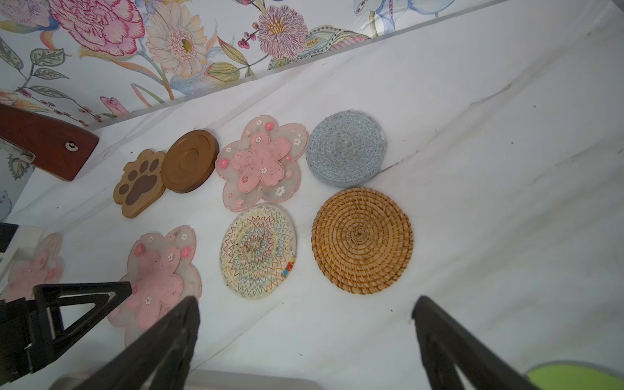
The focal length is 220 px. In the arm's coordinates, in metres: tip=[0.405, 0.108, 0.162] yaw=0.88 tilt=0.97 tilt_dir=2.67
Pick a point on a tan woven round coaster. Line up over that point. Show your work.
Tan woven round coaster: pixel (362, 237)
Going straight down, the gripper lands at: (348, 304)
Gap right in the image: about 0.023 m
Gap up in the image: about 0.060 m
Image right, in the arm's axes = (cos(yaw), sin(yaw)) = (cos(0.88), sin(0.88)) = (0.637, 0.771)
Image up, in the arm's axes = (-sin(yaw), cos(yaw)) = (-0.771, 0.637)
Move = gap right * image right + gap up * image up = 0.023 * (0.637, 0.771) + 0.060 * (-0.771, 0.637) = (-0.032, 0.056) m
New position = tip + move = (0.405, 0.108) + (-0.032, 0.056) = (0.373, 0.164) m
Distance to move = sqrt((-0.032)^2 + 0.056^2) = 0.064 m
Lined up before moving (within 0.02 m)? 0.064 >= 0.02, so no
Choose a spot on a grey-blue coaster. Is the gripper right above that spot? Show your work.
Grey-blue coaster: pixel (345, 150)
Going straight down, the gripper lands at: (348, 304)
Gap right in the image: about 0.015 m
Gap up in the image: about 0.165 m
Image right, in the arm's axes = (cos(yaw), sin(yaw)) = (cos(0.88), sin(0.88)) = (0.637, 0.771)
Image up, in the arm's axes = (-sin(yaw), cos(yaw)) = (-0.771, 0.637)
Move = gap right * image right + gap up * image up = 0.015 * (0.637, 0.771) + 0.165 * (-0.771, 0.637) = (-0.118, 0.117) m
New position = tip + move = (0.405, 0.108) + (-0.118, 0.117) = (0.287, 0.225) m
Distance to move = sqrt((-0.118)^2 + 0.117^2) = 0.166 m
Lined up (within 0.02 m)? 0.166 >= 0.02, so no
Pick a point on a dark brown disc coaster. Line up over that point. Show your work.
Dark brown disc coaster: pixel (187, 169)
Going straight down, the gripper lands at: (348, 304)
Gap right in the image: about -0.243 m
Gap up in the image: about 0.189 m
Image right, in the arm's axes = (cos(yaw), sin(yaw)) = (cos(0.88), sin(0.88)) = (0.637, 0.771)
Image up, in the arm's axes = (-sin(yaw), cos(yaw)) = (-0.771, 0.637)
Move = gap right * image right + gap up * image up = -0.243 * (0.637, 0.771) + 0.189 * (-0.771, 0.637) = (-0.301, -0.067) m
New position = tip + move = (0.405, 0.108) + (-0.301, -0.067) = (0.104, 0.041) m
Distance to move = sqrt((-0.301)^2 + (-0.067)^2) = 0.308 m
Lined up before moving (within 0.02 m)? 0.308 >= 0.02, so no
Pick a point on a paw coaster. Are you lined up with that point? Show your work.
Paw coaster: pixel (139, 188)
Going straight down, the gripper lands at: (348, 304)
Gap right in the image: about -0.345 m
Gap up in the image: about 0.173 m
Image right, in the arm's axes = (cos(yaw), sin(yaw)) = (cos(0.88), sin(0.88)) = (0.637, 0.771)
Image up, in the arm's axes = (-sin(yaw), cos(yaw)) = (-0.771, 0.637)
Move = gap right * image right + gap up * image up = -0.345 * (0.637, 0.771) + 0.173 * (-0.771, 0.637) = (-0.353, -0.156) m
New position = tip + move = (0.405, 0.108) + (-0.353, -0.156) = (0.052, -0.048) m
Distance to move = sqrt((-0.353)^2 + (-0.156)^2) = 0.386 m
Lined up (within 0.02 m)? 0.386 >= 0.02, so no
